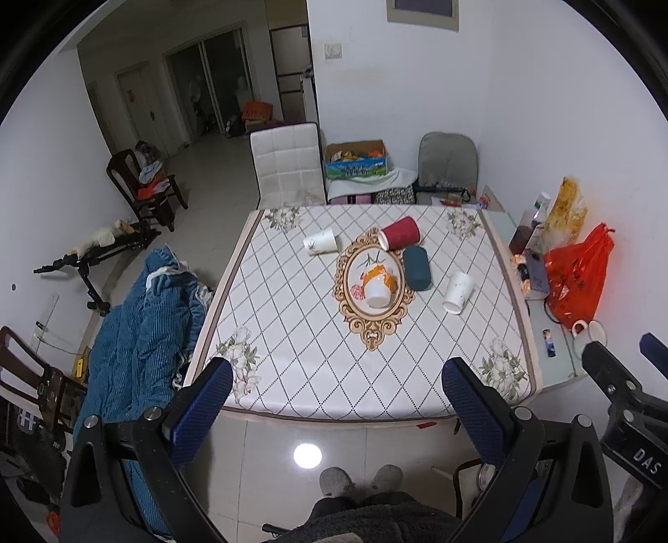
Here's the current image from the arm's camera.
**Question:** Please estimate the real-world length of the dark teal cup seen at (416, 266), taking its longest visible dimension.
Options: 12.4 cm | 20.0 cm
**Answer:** 12.4 cm

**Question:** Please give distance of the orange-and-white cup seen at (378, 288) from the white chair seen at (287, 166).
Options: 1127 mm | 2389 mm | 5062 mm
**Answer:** 1127 mm

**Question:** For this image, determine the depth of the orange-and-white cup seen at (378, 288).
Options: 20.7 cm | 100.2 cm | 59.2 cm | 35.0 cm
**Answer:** 59.2 cm

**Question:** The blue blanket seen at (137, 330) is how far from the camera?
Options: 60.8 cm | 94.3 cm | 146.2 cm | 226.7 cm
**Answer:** 94.3 cm

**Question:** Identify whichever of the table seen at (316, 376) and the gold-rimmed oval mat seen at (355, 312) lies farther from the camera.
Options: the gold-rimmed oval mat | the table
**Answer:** the gold-rimmed oval mat

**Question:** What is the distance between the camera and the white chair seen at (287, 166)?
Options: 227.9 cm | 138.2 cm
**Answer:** 138.2 cm

